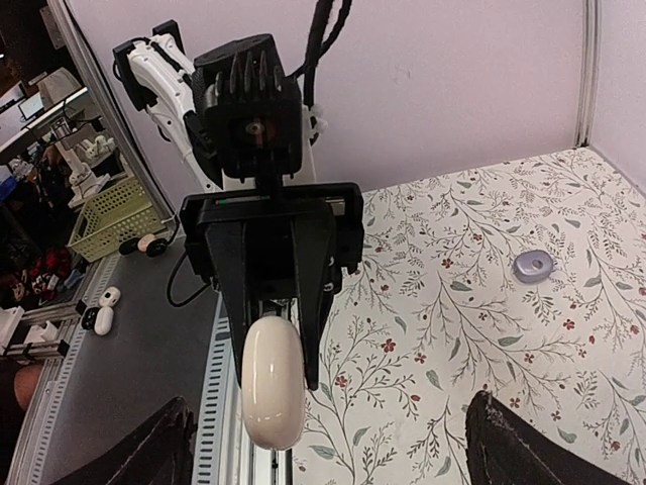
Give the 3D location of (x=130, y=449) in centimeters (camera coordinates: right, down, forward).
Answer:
(-4.4, 4.8, 6.0)

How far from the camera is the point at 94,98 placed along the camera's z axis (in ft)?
1.78

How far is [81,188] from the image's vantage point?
42.46 inches

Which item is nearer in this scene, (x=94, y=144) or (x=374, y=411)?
(x=374, y=411)

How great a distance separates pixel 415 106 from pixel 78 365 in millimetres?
848

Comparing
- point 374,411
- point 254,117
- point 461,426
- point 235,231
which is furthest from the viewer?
point 374,411

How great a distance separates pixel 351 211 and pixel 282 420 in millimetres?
116

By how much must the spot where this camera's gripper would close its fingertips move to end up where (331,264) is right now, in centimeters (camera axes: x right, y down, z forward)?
(0.2, -4.1, 7.7)

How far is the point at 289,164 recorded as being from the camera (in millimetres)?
144

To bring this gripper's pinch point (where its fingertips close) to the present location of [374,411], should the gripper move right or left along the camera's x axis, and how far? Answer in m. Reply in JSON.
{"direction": "right", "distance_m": 0.058}

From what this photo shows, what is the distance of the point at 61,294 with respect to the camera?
106.2 centimetres

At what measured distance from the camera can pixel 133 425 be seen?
16.30 inches

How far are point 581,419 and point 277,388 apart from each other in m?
0.38

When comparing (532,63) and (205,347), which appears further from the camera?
(532,63)

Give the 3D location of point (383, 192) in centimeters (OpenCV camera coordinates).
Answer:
(11.7, -9.6, 67.6)

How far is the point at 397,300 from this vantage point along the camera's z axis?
0.48m

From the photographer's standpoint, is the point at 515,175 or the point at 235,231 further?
the point at 515,175

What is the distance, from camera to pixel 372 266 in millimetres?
540

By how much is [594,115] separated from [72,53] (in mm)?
1133

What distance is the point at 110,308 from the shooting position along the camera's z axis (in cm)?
60.3

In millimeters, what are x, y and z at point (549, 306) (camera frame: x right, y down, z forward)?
(308, 90, 395)

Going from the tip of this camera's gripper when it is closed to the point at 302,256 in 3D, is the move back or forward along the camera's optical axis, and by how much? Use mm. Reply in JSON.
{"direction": "forward", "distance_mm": 65}

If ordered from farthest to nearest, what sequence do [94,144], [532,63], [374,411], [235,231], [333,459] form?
[94,144] → [532,63] → [374,411] → [333,459] → [235,231]

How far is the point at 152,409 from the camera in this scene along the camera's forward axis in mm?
431

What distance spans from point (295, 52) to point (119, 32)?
0.35 meters

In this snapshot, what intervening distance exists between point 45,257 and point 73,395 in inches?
37.34

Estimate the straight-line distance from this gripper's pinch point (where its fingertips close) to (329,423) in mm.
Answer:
323
